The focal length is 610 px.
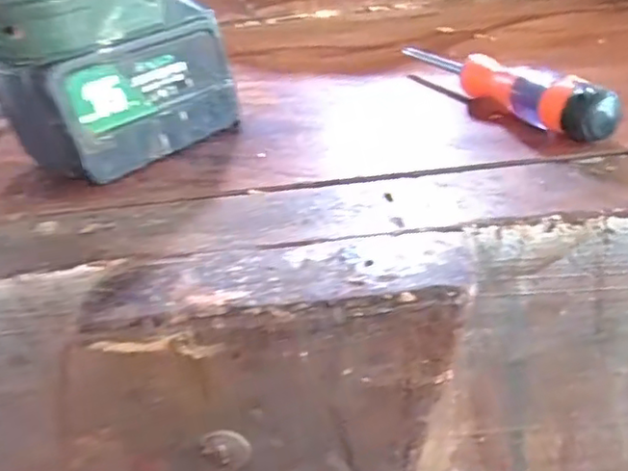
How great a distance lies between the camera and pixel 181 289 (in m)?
0.263

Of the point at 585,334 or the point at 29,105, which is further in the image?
the point at 29,105

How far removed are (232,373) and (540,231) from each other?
0.139 meters

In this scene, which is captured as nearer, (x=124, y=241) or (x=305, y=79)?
(x=124, y=241)

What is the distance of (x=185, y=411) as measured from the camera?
0.268 m

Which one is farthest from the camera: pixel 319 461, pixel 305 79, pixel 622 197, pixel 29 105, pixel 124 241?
pixel 305 79

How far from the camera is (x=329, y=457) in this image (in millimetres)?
271

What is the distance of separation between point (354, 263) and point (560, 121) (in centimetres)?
13.3

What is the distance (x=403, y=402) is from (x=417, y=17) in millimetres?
423

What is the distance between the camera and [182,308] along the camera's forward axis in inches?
9.95

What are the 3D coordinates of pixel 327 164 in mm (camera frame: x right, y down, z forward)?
(8, -38, 330)

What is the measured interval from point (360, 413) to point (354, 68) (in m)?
0.288

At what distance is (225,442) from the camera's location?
27.2 cm

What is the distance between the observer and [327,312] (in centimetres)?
23.6

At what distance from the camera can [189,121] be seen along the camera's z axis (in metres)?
0.379

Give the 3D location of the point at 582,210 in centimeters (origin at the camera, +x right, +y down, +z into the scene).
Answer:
(11.4, -1.0, 24.6)

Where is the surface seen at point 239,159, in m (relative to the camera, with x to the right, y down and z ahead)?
(-0.039, -0.042, 0.356)

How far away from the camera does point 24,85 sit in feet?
1.102

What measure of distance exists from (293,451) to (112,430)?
0.074 metres

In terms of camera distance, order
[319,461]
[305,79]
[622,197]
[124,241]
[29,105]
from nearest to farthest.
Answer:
[622,197] → [319,461] → [124,241] → [29,105] → [305,79]

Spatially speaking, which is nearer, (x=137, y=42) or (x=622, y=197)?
(x=622, y=197)

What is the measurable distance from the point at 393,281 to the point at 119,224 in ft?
0.481

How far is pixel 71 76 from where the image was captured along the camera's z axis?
330mm
